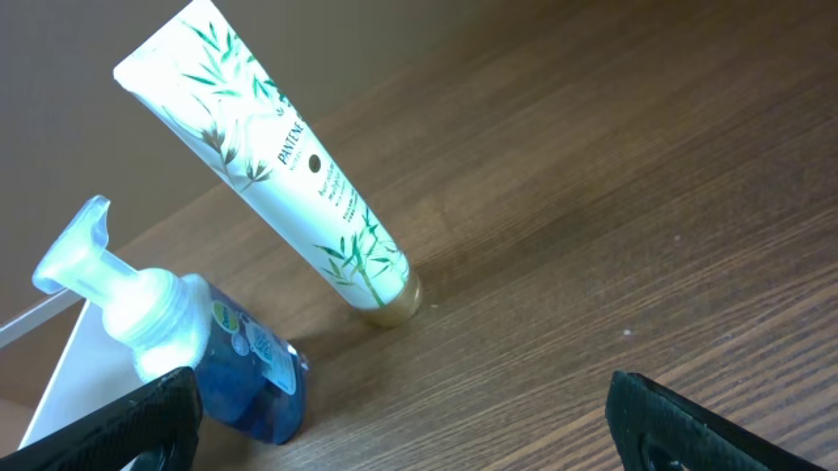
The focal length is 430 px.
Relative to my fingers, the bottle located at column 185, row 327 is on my left.
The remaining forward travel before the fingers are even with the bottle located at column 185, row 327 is 0.110 metres.
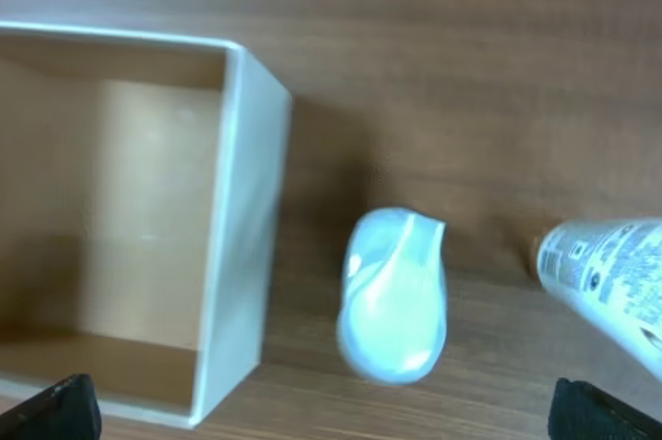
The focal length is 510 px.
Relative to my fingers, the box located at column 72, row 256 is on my left.
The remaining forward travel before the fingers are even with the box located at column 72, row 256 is 0.237 metres.
